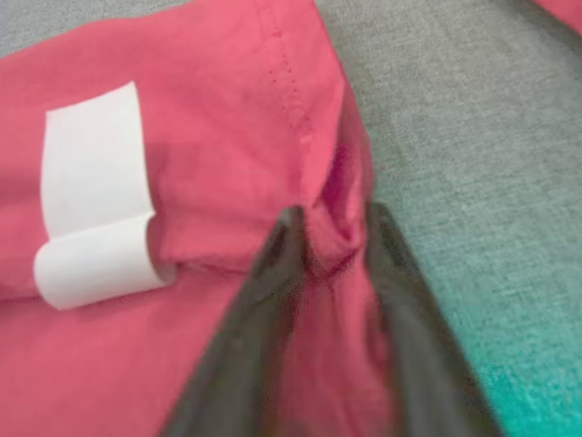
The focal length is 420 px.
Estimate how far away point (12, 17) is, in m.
0.179
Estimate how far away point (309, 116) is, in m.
0.105
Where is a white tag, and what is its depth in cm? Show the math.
Pixel: (96, 184)
Endpoints: (72, 105), (105, 299)
Apparent span = sqrt((105 - 72)^2 + (299 - 105)^2) = 197 px
True span: about 4.9 cm
Depth = focal length * true span / apparent span = 420 * 4.9 / 197 = 10.4 cm
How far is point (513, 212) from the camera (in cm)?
9.8
